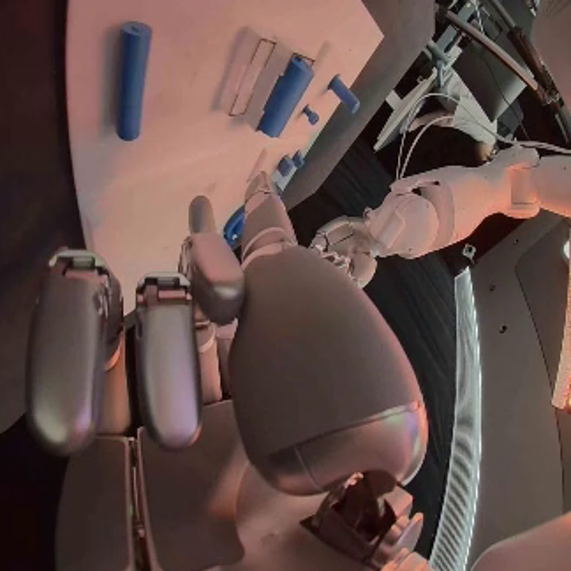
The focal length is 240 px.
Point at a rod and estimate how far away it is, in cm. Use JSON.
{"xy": [133, 76], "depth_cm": 8.9}
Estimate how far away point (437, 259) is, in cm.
234.7
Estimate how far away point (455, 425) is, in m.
1.35
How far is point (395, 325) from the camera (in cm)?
136.6
